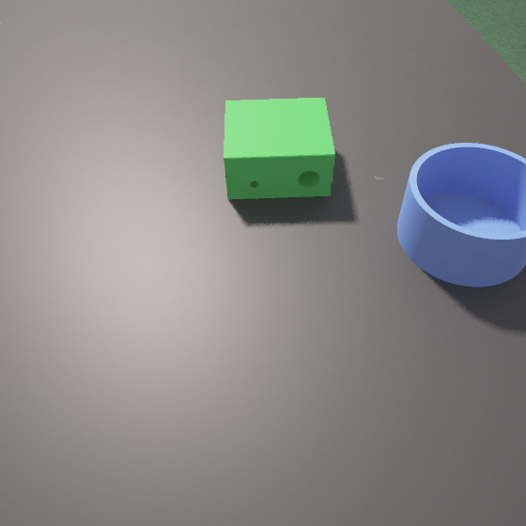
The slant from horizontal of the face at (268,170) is 90°.
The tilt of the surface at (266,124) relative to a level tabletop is 0°.
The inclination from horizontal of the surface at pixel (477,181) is 89°.
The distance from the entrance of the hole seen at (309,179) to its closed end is 1.2cm.
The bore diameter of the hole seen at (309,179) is 1.3cm.
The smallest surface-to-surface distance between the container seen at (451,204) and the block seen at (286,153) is 4.4cm.
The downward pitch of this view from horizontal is 50°.
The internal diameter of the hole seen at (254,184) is 0.5cm.
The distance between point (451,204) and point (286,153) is 10.5cm.
